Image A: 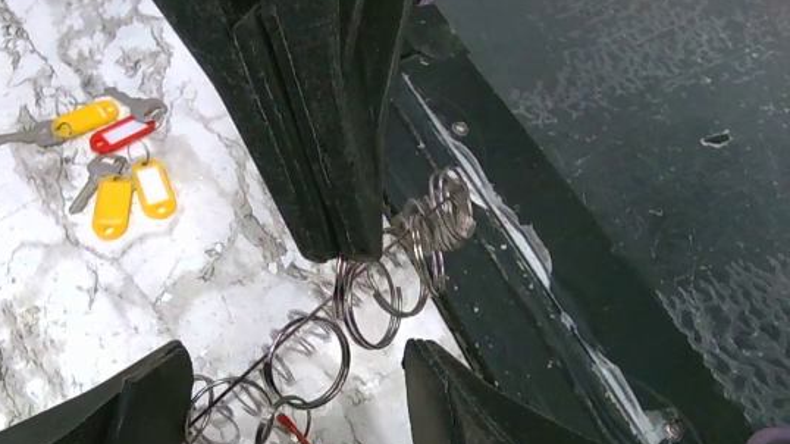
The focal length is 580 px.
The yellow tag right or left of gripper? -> Left.
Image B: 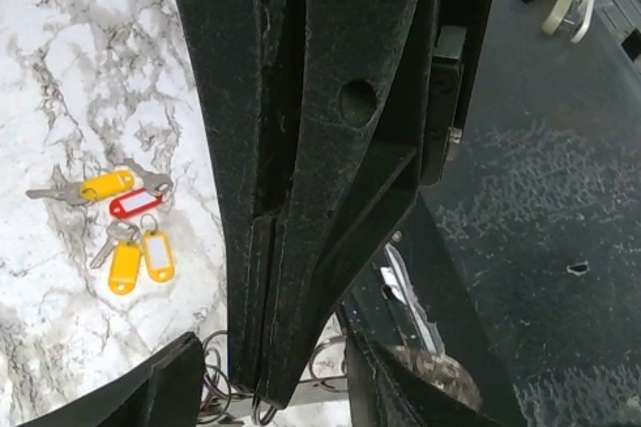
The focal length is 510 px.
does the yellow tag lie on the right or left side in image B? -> Left.
